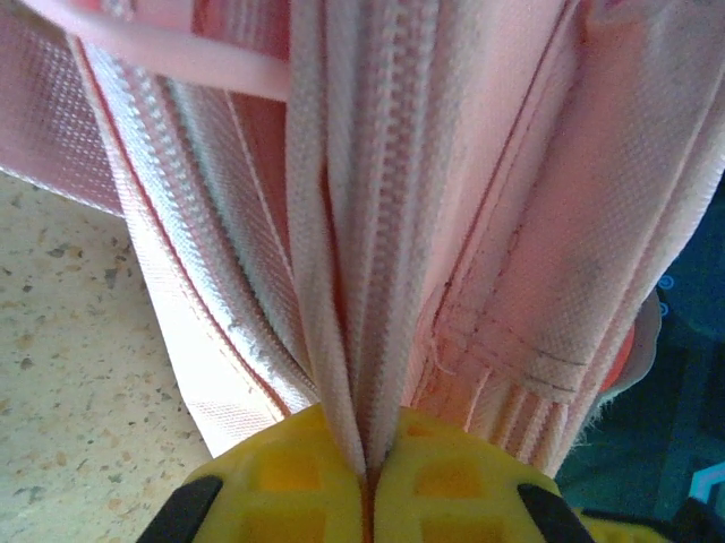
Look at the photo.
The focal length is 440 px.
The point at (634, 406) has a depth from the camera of 58.7 centimetres.
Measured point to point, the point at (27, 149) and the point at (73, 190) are 1.0 centimetres apart.
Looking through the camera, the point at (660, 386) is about 57.3 centimetres away.
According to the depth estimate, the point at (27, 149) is 7.8 centimetres from the camera.
